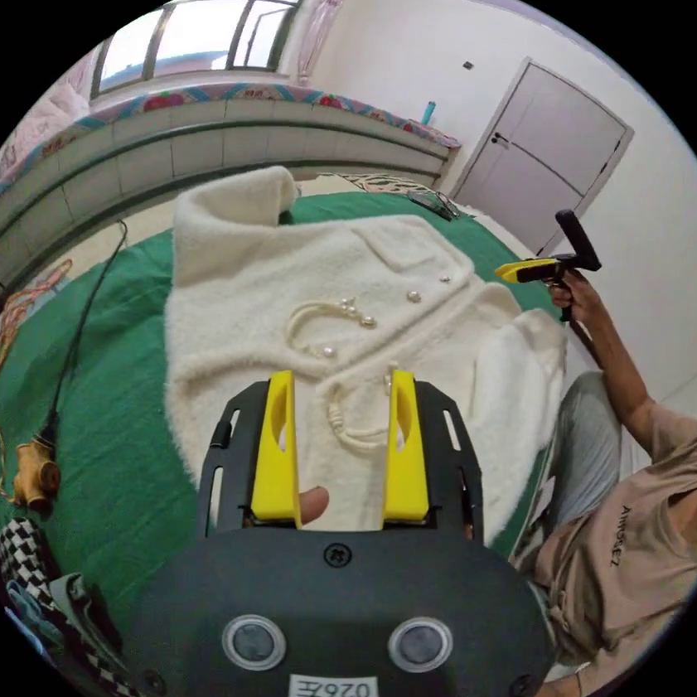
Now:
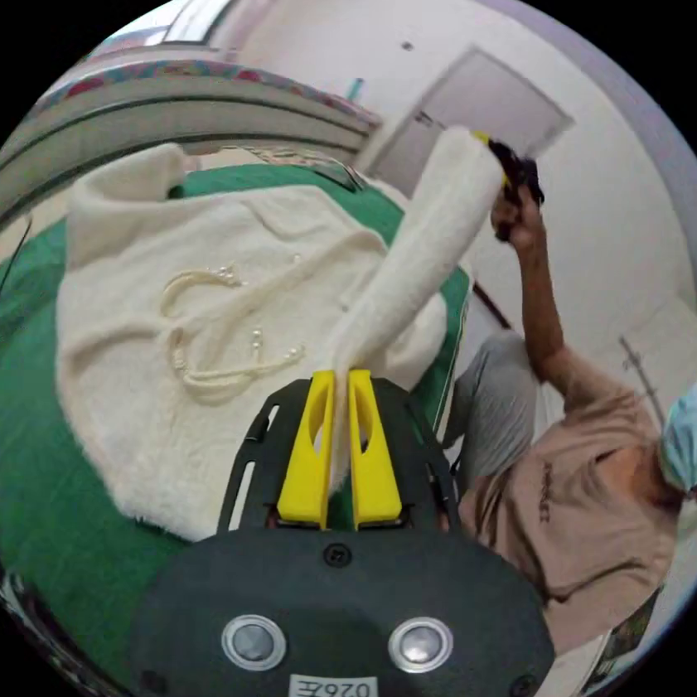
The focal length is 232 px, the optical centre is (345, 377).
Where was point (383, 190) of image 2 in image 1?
[475, 217]
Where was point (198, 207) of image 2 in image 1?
[311, 234]
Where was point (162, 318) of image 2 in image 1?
[289, 350]
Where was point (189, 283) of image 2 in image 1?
[312, 314]
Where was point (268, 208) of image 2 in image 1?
[378, 238]
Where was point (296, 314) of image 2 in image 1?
[418, 355]
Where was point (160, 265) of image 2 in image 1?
[280, 292]
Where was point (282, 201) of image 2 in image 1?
[390, 231]
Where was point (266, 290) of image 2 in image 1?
[389, 328]
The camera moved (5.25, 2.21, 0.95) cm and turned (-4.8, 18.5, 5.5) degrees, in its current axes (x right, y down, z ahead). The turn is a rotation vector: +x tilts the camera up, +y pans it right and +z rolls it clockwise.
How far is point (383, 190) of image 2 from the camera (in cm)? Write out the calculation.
Same point in image 1: (475, 217)
Lens distortion: too large to triangulate
Estimated depth ≈ 75.1 cm
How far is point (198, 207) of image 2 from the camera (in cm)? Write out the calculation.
Same point in image 1: (311, 234)
Lens distortion: too large to triangulate
Estimated depth ≈ 25.7 cm
